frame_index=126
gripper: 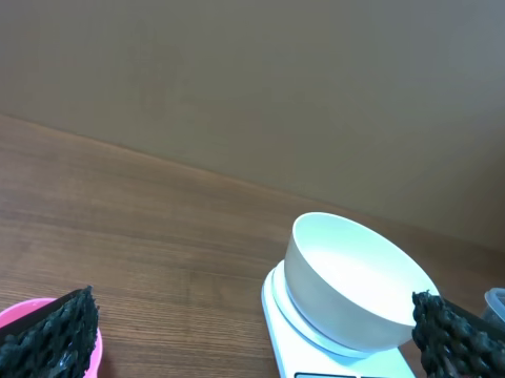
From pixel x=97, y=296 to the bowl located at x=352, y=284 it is 282 millimetres.
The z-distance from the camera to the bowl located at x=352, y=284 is 413 millimetres.
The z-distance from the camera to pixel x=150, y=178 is 539 millimetres.
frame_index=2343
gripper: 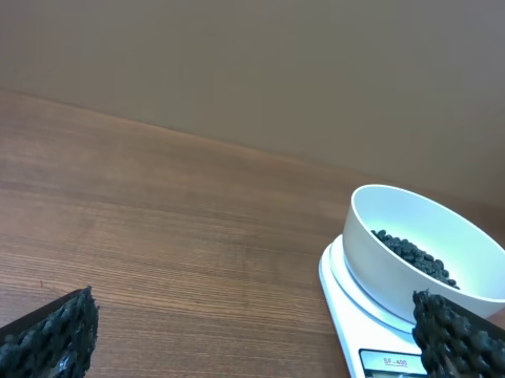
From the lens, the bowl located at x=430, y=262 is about 359 millimetres away.
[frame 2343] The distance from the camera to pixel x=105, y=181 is 416 millimetres.
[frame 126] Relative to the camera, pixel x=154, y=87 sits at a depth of 558 millimetres.
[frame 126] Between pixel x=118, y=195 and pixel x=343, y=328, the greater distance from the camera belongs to pixel x=118, y=195.
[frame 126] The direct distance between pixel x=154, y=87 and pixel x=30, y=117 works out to 202 millimetres.
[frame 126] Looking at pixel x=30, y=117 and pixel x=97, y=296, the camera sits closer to pixel x=97, y=296.
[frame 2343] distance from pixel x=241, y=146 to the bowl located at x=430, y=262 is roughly 368 millimetres
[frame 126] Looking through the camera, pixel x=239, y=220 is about 529 millimetres away.
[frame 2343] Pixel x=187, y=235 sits 374 millimetres from the camera.
